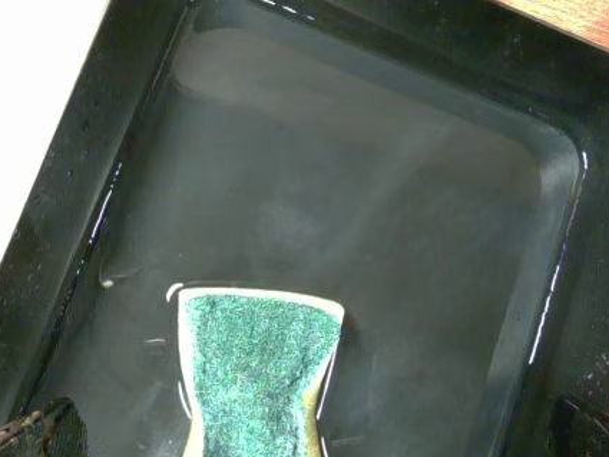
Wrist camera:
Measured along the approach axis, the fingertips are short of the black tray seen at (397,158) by 111 mm.
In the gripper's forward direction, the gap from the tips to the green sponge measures 50 mm.
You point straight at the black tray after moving 32 mm to the right and 27 mm up.
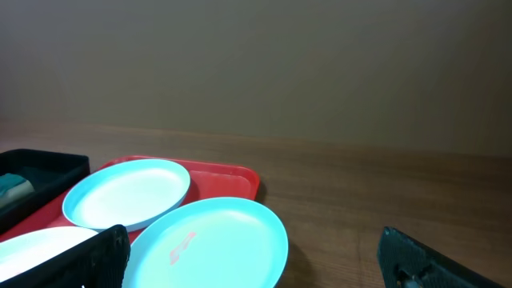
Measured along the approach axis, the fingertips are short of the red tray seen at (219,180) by 321 mm.
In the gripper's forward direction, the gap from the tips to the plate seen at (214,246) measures 163 mm.
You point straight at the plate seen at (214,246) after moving 49 mm to the left and 175 mm down.
